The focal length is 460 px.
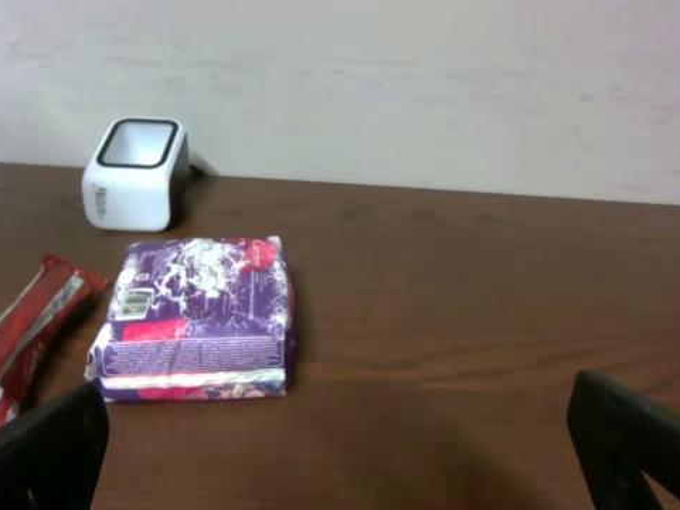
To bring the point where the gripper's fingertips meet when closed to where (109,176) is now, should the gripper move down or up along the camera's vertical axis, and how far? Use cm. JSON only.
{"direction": "up", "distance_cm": 11.2}

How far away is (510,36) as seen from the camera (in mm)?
514

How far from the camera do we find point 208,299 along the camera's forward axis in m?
0.290

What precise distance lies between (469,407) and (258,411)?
137 mm

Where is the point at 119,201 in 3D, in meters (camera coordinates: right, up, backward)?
(-0.220, 0.053, -0.452)

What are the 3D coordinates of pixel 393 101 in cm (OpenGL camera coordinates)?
(6.4, 18.5, -55.4)

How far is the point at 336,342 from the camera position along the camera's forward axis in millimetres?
349

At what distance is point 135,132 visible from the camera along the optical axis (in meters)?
0.492

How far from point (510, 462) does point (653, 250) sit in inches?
14.07

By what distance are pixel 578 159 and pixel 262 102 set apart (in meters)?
0.402

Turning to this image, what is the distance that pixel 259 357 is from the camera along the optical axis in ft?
0.914

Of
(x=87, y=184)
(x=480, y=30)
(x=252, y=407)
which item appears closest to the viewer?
(x=252, y=407)

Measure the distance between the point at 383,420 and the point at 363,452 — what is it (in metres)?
0.028

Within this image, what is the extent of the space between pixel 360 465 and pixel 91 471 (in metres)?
0.202

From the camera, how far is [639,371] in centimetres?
34.2

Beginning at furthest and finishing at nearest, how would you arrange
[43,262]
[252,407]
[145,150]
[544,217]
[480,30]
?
1. [544,217]
2. [480,30]
3. [145,150]
4. [43,262]
5. [252,407]

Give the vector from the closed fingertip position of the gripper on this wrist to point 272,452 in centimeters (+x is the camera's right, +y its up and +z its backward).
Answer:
(-3.7, -8.1, -17.2)

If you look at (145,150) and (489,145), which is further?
(489,145)

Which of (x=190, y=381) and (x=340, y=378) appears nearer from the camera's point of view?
(x=190, y=381)

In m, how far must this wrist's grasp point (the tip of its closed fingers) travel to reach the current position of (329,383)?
0.226

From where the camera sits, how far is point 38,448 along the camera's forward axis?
2.82 inches

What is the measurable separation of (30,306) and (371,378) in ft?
0.777

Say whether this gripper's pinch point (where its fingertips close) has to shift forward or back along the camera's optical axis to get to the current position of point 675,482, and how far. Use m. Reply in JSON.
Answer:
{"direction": "back", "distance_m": 0.025}

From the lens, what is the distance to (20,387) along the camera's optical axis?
0.272 m

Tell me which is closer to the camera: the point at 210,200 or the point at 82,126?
the point at 210,200

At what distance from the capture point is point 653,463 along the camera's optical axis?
74 millimetres

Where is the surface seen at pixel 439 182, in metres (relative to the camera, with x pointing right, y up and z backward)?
(0.130, 0.096, -0.605)
